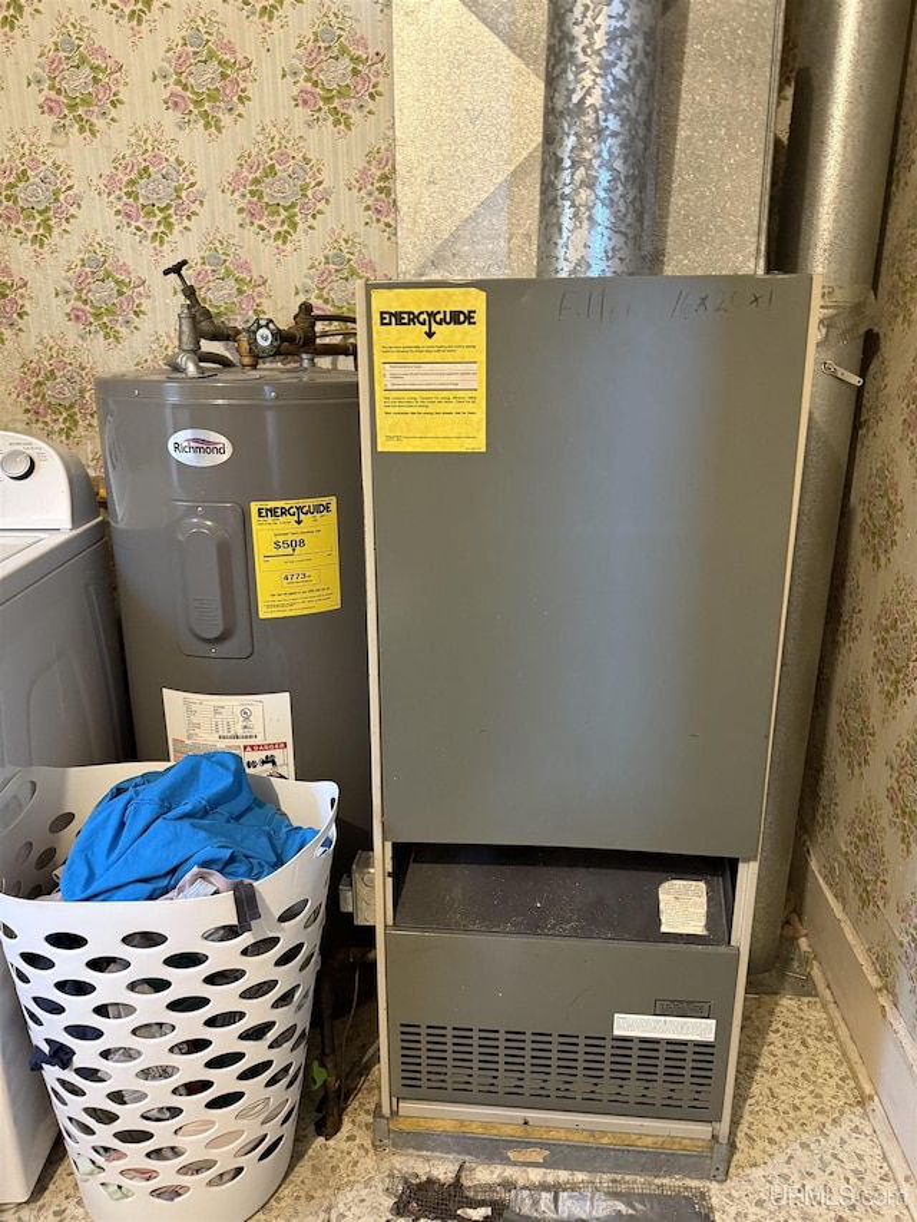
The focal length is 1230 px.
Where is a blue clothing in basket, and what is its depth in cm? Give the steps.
Location: (178, 831)
Opposite edges: (69, 857), (315, 831)
Apparent size = √((315 − 69)² + (857 − 831)²) = 247 px
Actual size ≈ 32.9 cm
Depth = focal length × actual size ÷ apparent size = 1230 × 32.9 ÷ 247 = 163.8 cm
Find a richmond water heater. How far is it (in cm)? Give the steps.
Location: (242, 568)
Opposite edges: (195, 366), (341, 860)
Apparent size = √((341 − 195)² + (860 − 366)²) = 515 px
Actual size ≈ 78.6 cm
Depth = focal length × actual size ÷ apparent size = 1230 × 78.6 ÷ 515 = 187.7 cm
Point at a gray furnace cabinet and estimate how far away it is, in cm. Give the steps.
Location: (575, 699)
Opposite edges: (553, 1165), (596, 284)
Apparent size = √((596 − 553)² + (1165 − 284)²) = 882 px
Actual size ≈ 115.9 cm
Depth = focal length × actual size ÷ apparent size = 1230 × 115.9 ÷ 882 = 161.6 cm
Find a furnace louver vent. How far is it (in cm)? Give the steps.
Location: (555, 1069)
Opposite edges: (394, 1057), (712, 1080)
Apparent size = √((712 − 394)² + (1080 − 1057)²) = 319 px
Actual size ≈ 46.6 cm
Depth = focal length × actual size ÷ apparent size = 1230 × 46.6 ÷ 319 = 179.7 cm
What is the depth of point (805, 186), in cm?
188.8
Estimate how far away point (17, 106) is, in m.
2.123
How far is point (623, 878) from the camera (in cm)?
184.6
